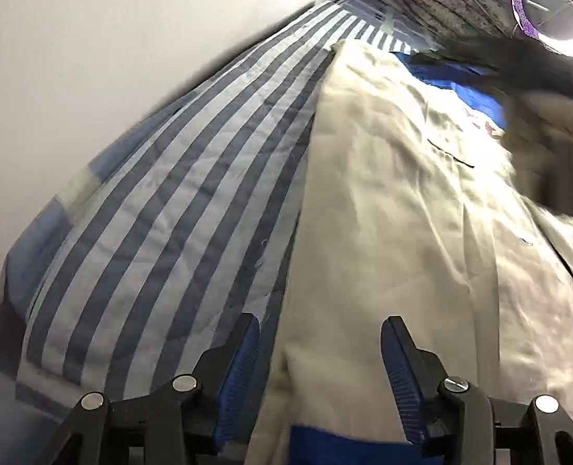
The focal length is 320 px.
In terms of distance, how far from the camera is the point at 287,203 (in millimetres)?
227

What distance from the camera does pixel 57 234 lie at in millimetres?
162

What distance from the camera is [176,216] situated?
0.628ft

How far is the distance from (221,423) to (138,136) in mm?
215

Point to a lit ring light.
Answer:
[559,4]

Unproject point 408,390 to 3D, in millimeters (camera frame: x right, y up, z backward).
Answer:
(32, -42, -73)

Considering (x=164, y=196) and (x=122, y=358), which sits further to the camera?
(x=164, y=196)

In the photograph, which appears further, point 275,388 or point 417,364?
point 275,388

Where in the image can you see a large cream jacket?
[395,204]

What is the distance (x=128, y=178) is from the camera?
0.195m

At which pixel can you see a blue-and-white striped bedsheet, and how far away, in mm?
[171,204], 195 mm

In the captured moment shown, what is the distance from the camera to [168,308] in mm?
160

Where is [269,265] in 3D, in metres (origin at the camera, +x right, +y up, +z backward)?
(-0.011, -0.020, -0.196)

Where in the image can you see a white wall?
[83, 69]

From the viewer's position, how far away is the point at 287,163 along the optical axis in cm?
24.9

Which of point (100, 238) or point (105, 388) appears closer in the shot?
point (105, 388)

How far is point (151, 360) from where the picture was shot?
0.143 m

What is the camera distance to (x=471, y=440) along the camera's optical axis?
0.047m

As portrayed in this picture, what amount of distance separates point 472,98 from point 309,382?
2.192ft

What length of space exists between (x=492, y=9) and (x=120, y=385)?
4.880ft

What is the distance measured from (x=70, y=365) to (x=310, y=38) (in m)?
0.485
